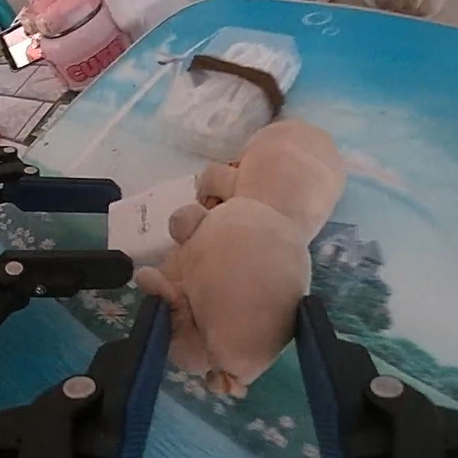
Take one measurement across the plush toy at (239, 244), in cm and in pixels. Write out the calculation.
True span ≈ 4.6 cm
Edges: (182, 208), (309, 287)
Apparent span = √((309 - 182)² + (287 - 208)²) = 150 px
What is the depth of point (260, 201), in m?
0.137
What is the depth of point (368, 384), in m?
0.078
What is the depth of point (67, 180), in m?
0.199
